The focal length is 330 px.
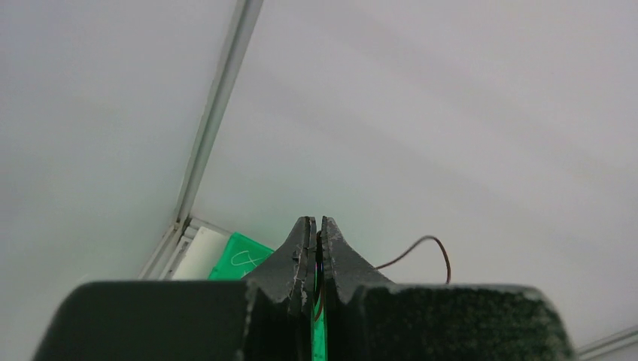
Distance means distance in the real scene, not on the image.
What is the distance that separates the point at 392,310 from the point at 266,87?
0.575 m

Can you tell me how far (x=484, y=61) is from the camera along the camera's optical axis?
49.8 cm

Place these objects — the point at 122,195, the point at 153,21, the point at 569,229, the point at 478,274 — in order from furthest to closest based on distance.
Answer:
the point at 478,274, the point at 569,229, the point at 122,195, the point at 153,21

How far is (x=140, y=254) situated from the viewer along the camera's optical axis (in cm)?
61.6

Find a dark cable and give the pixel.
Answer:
(430, 238)

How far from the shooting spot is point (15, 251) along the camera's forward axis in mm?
256

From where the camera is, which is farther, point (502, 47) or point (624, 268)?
point (624, 268)

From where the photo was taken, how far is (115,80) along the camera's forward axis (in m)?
0.285

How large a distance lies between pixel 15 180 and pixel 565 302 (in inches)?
42.68

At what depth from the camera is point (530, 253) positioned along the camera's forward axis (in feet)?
2.422

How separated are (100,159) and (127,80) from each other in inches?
3.24

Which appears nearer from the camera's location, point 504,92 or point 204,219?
point 504,92

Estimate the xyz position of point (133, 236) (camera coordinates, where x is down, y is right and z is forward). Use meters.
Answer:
(0.085, -0.306, 0.522)

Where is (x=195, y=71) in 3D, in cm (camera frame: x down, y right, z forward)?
(-15.7, -18.0, 45.5)

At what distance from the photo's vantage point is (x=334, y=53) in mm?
519

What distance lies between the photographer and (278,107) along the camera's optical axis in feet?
1.937

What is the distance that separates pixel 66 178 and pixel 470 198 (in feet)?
2.132

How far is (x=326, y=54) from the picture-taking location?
52.1 cm
